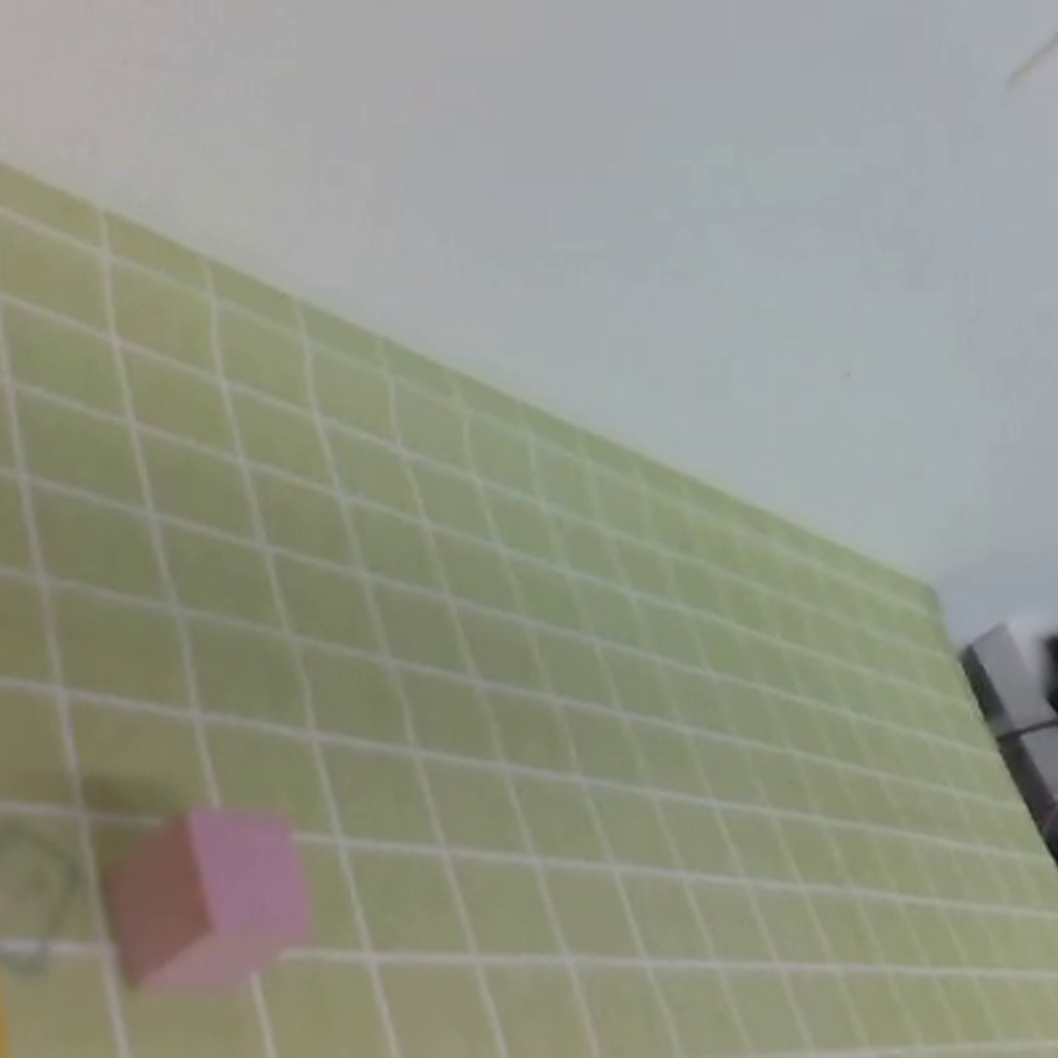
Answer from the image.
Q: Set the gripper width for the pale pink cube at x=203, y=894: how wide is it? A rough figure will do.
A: It's about 6 cm across.
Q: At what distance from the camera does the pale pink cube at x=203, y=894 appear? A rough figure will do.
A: 45 cm.
